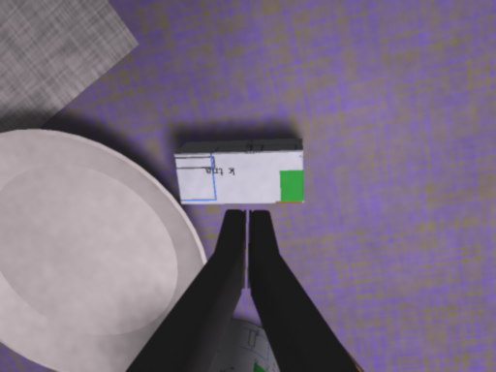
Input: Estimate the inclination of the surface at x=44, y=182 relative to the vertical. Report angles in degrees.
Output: 90°
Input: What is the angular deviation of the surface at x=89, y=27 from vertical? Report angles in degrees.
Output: 90°
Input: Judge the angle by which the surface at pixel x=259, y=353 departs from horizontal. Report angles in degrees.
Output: 90°
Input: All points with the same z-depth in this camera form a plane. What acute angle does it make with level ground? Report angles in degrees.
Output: 23°
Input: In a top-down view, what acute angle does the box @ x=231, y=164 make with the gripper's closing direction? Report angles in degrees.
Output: 5°
